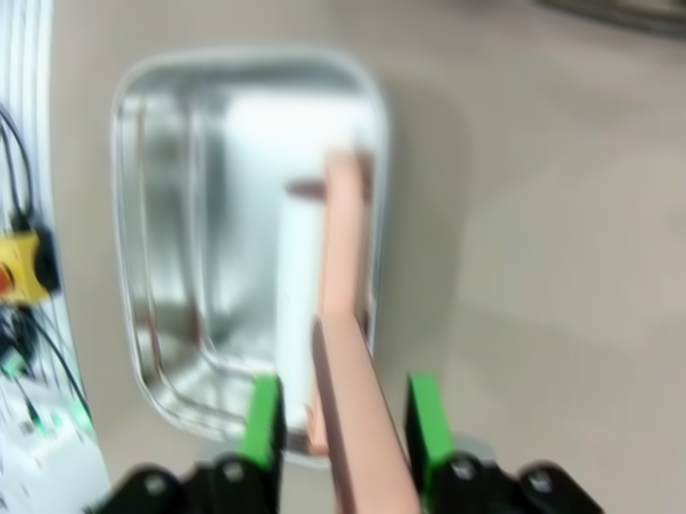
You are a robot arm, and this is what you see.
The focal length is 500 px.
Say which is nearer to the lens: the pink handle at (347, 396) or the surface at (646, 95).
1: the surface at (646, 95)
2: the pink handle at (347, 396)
2
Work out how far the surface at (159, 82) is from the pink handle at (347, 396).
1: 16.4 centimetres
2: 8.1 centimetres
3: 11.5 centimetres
1
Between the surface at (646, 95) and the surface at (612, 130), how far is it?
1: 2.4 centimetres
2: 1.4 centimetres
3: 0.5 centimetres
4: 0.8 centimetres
1
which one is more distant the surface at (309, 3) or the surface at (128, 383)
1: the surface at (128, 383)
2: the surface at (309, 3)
1
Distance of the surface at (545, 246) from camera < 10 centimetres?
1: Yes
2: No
2
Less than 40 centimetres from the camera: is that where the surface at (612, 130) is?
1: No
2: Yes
2
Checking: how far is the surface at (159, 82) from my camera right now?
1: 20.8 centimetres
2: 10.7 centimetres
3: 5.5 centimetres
1
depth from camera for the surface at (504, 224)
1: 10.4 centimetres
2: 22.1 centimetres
2
